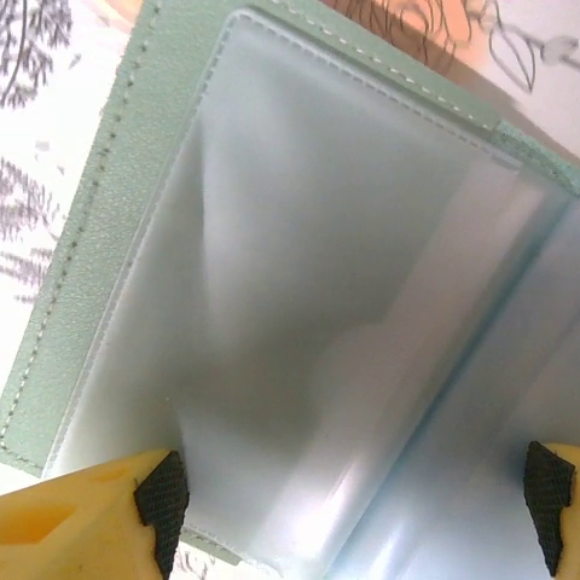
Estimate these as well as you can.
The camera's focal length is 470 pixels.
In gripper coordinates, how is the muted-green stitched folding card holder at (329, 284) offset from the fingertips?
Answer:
left by 0.005 metres; up by 0.034 metres; forward by 0.013 metres
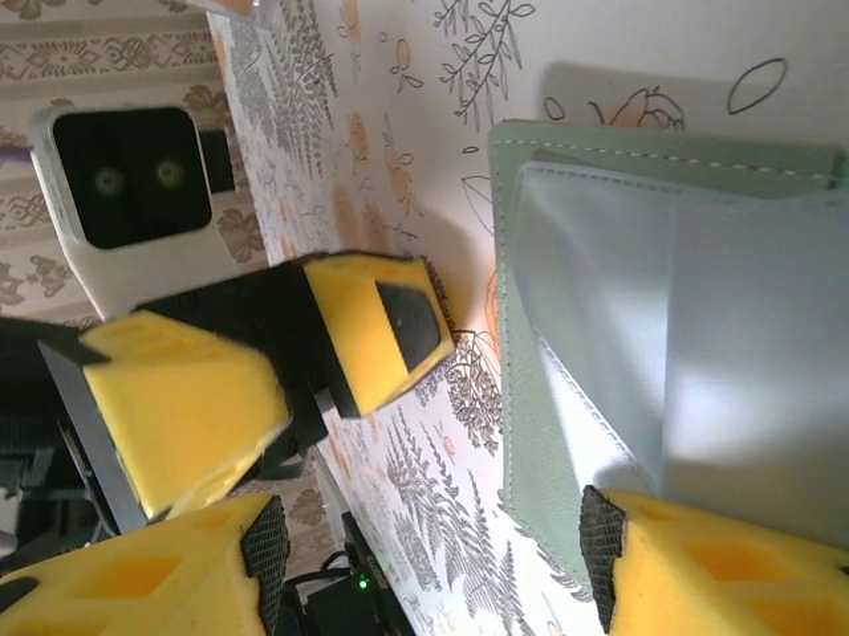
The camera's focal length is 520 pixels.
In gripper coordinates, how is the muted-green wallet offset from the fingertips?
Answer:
right by 0.039 metres; up by 0.061 metres; back by 0.000 metres
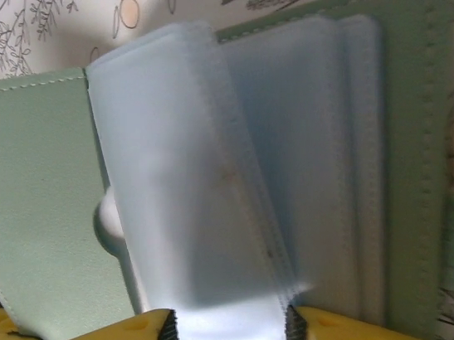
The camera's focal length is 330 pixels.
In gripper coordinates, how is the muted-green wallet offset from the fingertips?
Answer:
left by 0.069 metres; up by 0.031 metres; forward by 0.035 metres
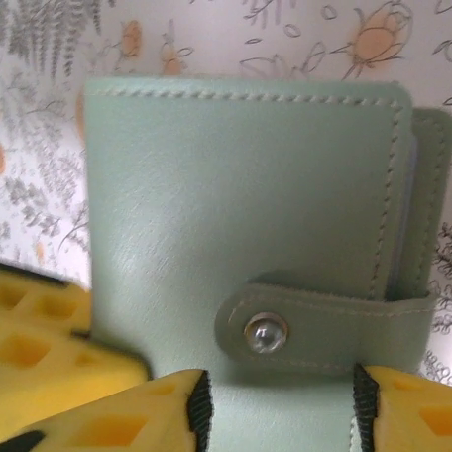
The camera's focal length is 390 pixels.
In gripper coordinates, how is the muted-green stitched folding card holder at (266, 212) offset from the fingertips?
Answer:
left by 0.004 metres; up by 0.041 metres; forward by 0.010 metres
